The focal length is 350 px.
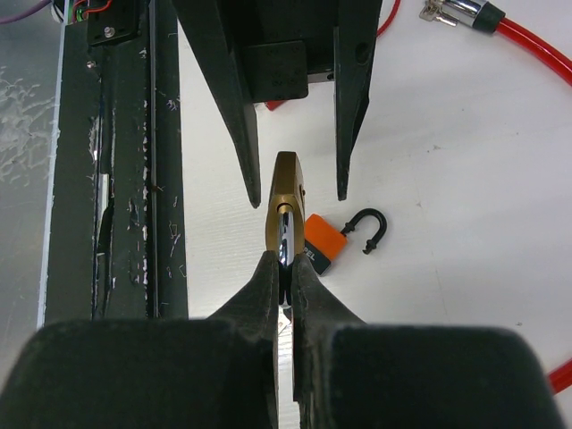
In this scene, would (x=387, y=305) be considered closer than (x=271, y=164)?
Yes

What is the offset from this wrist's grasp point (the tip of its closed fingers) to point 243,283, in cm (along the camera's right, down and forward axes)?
(-4.4, 4.5, 19.2)

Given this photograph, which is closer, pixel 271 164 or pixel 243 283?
pixel 243 283

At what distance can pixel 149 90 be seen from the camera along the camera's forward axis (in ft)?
1.417

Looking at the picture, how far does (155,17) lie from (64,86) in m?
0.151

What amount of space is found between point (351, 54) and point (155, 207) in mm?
300

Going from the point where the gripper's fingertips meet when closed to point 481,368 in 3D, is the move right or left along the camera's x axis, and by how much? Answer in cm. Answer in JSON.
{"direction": "right", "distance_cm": 1.8}

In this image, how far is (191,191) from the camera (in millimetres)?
379

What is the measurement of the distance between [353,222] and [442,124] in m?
0.135

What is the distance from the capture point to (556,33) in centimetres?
34.8

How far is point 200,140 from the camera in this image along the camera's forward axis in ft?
1.291

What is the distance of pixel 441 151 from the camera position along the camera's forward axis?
1.111ft

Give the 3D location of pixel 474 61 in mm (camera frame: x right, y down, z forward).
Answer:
(191, -162, 357)

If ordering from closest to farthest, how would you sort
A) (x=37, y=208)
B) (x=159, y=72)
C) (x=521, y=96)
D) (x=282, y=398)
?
(x=282, y=398)
(x=521, y=96)
(x=37, y=208)
(x=159, y=72)

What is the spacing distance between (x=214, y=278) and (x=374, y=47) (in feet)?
0.840

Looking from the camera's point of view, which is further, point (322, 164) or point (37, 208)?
point (37, 208)

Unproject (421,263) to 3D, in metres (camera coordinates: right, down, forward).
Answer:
(0.119, 0.040, 0.315)

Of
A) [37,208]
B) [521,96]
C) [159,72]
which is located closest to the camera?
[521,96]

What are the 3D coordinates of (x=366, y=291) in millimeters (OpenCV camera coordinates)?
(70, 66, 317)

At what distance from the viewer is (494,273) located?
30.2 centimetres

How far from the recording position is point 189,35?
0.543 ft

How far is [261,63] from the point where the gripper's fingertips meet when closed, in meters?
0.124

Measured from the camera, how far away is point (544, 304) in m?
0.288

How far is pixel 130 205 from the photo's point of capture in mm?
387

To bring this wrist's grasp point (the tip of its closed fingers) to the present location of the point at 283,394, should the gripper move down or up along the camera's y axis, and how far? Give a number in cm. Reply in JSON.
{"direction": "down", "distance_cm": 13.8}

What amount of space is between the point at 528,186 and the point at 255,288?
0.316m

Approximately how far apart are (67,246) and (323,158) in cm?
29.7
